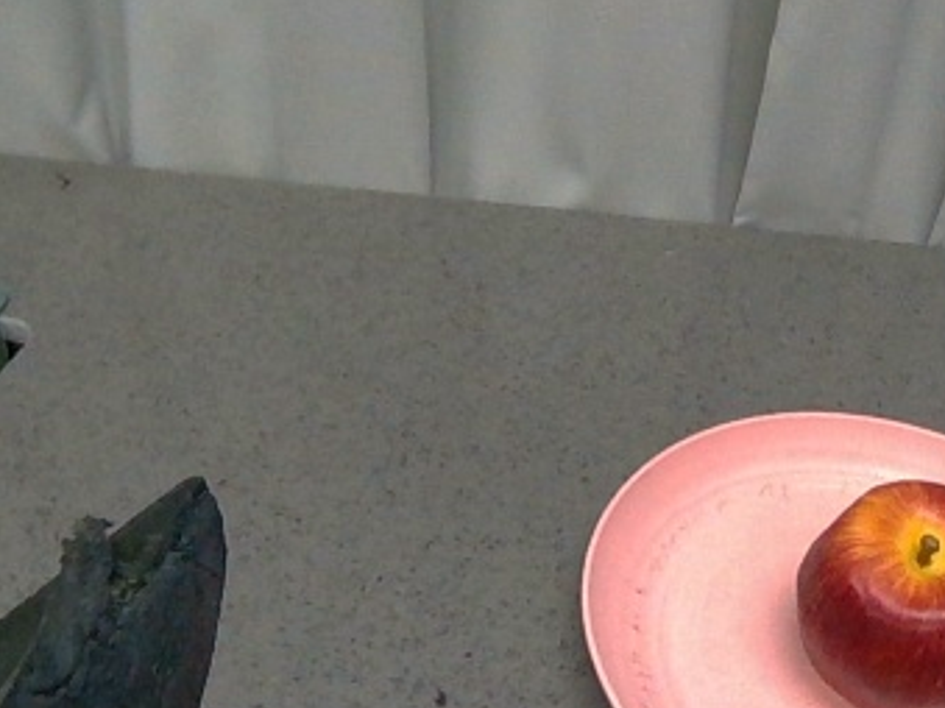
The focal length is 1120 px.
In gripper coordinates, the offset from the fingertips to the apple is one hundred six millimetres right, two hundred two millimetres down and two hundred millimetres forward.
